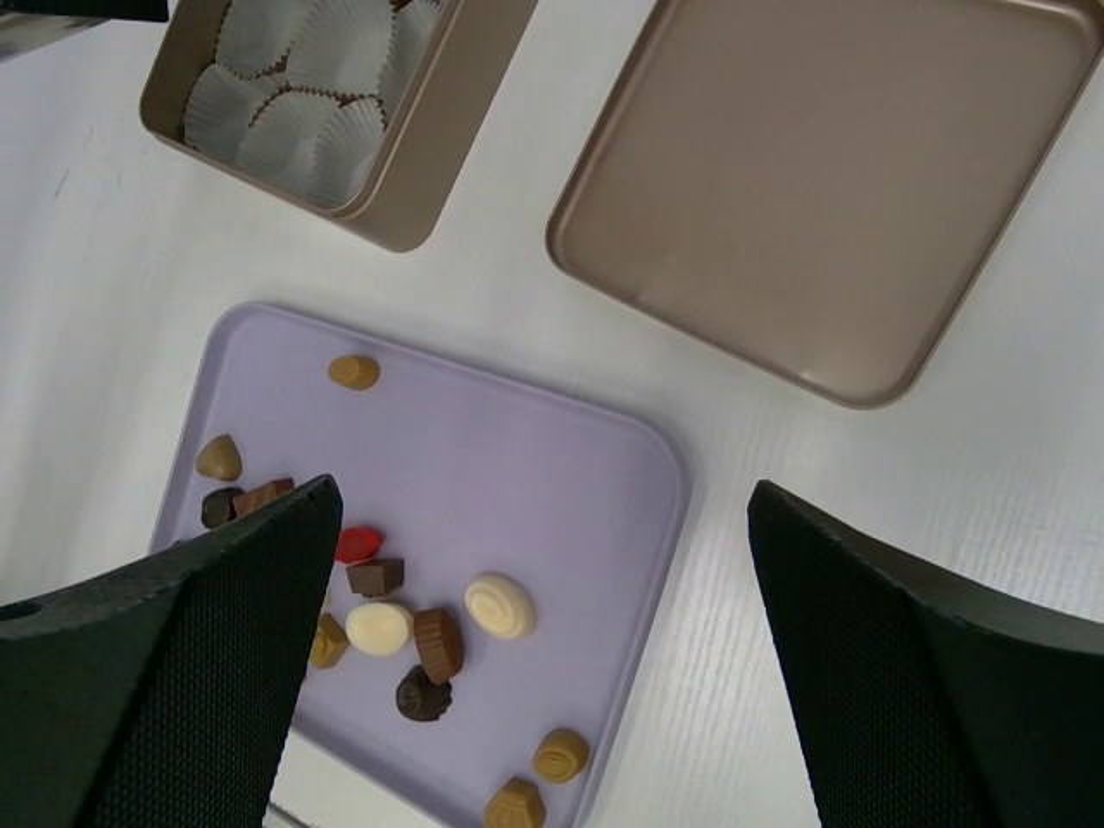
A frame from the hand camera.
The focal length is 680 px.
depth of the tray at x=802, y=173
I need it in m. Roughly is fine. 0.31 metres
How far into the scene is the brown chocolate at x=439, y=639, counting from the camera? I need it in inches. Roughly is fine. 13 inches
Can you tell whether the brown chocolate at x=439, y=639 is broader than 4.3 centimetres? no
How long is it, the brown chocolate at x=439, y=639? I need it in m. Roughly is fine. 0.03 metres
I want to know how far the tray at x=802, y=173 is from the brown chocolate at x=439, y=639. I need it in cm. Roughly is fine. 28 centimetres
